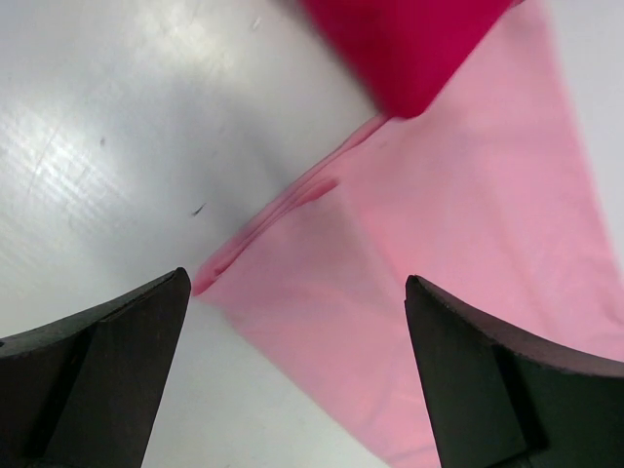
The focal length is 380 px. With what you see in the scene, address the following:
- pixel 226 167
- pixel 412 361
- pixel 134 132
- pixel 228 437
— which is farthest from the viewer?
pixel 412 361

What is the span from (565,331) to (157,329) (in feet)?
1.512

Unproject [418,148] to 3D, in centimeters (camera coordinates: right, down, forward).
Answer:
(8.3, -6.7, 29.3)

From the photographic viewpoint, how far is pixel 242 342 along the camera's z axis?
0.304 metres

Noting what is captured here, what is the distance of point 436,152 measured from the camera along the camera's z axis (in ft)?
0.979

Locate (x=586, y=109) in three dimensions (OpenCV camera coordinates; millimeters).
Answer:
(239, -110, 327)

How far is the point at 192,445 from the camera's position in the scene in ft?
1.064

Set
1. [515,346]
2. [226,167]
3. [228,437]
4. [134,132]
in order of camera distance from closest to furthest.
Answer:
[515,346]
[134,132]
[226,167]
[228,437]

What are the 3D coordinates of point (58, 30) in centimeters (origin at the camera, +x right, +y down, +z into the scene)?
(-13.6, -11.1, 20.4)

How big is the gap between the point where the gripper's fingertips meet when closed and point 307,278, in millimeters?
153

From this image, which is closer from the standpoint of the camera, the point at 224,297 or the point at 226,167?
the point at 226,167

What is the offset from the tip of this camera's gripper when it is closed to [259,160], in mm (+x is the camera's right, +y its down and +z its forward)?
(-29, -69, 110)

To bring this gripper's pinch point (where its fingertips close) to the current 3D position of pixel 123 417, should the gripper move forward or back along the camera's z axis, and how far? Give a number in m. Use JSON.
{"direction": "back", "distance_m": 0.049}

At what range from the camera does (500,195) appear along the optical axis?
13.07 inches

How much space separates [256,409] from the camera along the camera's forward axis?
1.089 feet

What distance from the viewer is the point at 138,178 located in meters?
0.240

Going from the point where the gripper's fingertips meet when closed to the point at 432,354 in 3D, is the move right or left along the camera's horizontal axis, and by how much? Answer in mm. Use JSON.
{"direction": "right", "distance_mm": 43}

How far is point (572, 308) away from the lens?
415mm

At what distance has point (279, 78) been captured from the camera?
245mm

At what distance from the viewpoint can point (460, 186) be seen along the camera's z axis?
31.6cm

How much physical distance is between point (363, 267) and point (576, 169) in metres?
0.222

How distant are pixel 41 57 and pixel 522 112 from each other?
1.102ft

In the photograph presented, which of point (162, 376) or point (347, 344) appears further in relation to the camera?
point (347, 344)

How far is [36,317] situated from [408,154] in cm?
28.4

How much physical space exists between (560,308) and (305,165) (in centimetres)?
33.3

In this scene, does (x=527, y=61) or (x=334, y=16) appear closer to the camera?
(x=334, y=16)

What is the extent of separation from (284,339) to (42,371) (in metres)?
0.253
